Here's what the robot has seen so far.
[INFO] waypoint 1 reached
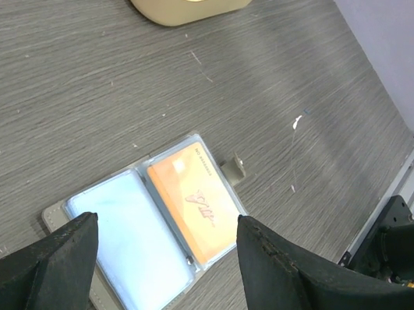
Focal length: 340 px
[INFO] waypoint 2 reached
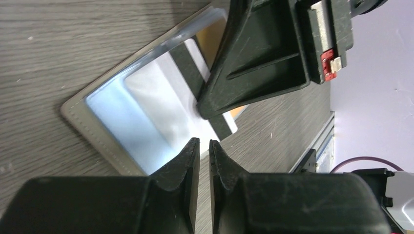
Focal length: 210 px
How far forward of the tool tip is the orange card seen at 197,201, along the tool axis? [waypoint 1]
The orange card seen at 197,201 is 77 mm ahead.

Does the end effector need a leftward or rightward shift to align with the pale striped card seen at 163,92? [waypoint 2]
From what I can see, left.

